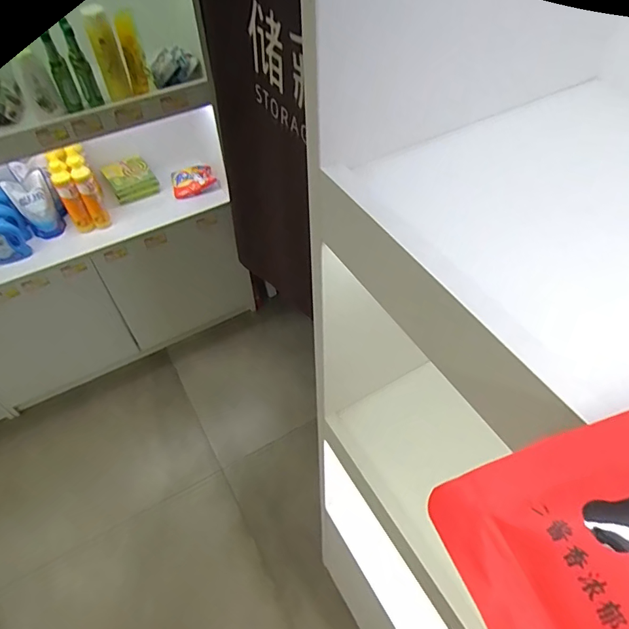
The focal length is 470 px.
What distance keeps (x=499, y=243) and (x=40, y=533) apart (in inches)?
66.44

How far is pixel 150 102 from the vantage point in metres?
1.147

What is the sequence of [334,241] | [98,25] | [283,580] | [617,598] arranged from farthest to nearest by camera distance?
[283,580]
[98,25]
[334,241]
[617,598]

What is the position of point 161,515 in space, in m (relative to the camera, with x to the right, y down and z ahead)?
(-0.497, 0.655, 1.536)

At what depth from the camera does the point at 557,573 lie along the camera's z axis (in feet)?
0.556

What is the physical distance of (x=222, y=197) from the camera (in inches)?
60.19

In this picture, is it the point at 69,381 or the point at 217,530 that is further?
the point at 69,381

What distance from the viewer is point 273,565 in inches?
55.49

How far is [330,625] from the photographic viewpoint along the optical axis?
1292 millimetres

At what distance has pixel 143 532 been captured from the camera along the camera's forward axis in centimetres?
152.5

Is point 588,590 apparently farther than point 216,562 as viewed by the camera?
No

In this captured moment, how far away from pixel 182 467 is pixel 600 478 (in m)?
1.594

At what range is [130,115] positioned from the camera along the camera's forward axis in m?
1.161

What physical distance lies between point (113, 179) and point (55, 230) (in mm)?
245

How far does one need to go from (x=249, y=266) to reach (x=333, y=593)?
109.0 cm

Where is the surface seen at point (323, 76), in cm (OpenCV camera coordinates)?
(0.5, -14.8, 29.5)

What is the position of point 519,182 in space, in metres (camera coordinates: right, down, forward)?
(0.180, -0.116, 0.416)

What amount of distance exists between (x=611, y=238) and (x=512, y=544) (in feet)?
1.169

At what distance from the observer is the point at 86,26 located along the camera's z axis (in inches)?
39.89

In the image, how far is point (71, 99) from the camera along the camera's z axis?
1.040 meters

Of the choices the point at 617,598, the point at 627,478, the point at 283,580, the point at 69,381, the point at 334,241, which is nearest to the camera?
the point at 617,598

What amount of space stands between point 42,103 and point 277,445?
116.5cm

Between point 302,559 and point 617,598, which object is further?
point 302,559
